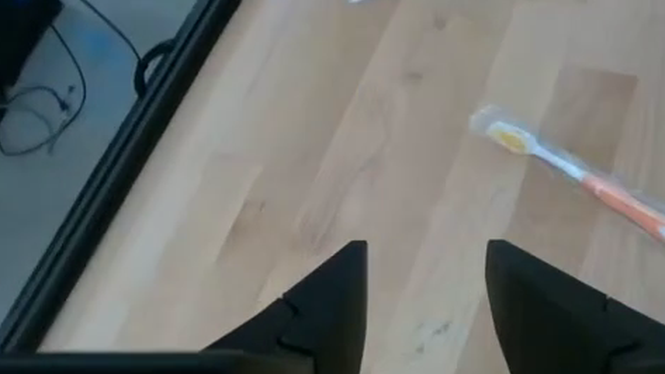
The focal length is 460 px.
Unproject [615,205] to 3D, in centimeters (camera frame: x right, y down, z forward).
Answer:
(16.7, 1.1, 25.2)

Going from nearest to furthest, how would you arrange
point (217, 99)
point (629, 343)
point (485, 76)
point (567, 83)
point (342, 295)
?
1. point (629, 343)
2. point (342, 295)
3. point (567, 83)
4. point (485, 76)
5. point (217, 99)

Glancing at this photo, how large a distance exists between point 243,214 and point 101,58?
1.898m

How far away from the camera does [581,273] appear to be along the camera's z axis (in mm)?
249

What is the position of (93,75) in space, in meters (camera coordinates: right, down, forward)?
(-0.957, -0.452, 1.927)

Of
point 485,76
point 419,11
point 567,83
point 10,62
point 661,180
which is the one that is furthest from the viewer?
point 10,62

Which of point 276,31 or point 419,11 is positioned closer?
point 419,11

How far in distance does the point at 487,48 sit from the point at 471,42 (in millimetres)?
13

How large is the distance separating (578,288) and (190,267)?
1.044 feet

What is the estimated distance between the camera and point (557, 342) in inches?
2.69

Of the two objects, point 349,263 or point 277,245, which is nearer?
point 349,263

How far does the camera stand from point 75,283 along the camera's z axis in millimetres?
388

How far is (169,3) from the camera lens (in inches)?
76.12

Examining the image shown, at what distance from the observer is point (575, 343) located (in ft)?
0.207

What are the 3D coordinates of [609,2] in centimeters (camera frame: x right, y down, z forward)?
(19.5, -13.1, 29.8)

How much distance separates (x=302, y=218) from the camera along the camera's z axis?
332mm

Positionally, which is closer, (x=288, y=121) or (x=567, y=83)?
(x=567, y=83)

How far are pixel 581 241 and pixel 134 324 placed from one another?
316mm

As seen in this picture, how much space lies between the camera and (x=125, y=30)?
1965mm

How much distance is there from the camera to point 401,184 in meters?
0.311

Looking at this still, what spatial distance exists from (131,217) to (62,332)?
100 mm

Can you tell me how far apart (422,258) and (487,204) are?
2.11 inches

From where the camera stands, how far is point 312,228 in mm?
326
